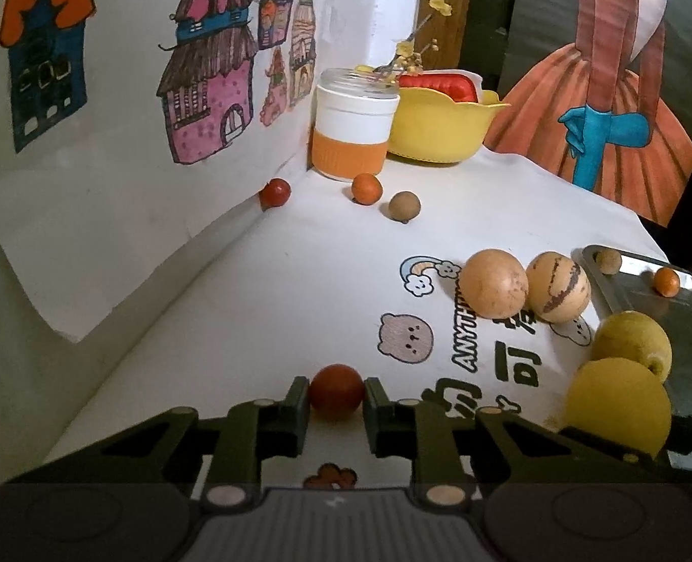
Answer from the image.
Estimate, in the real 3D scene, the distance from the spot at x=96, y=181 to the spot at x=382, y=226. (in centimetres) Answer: 23.0 centimetres
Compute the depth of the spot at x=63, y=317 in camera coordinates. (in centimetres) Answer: 10.9 centimetres
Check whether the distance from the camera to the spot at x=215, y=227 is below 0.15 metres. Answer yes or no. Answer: No
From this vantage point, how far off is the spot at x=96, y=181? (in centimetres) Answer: 12.4 centimetres
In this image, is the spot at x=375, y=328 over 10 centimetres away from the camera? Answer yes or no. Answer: Yes
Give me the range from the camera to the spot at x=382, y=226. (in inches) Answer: 12.3 inches
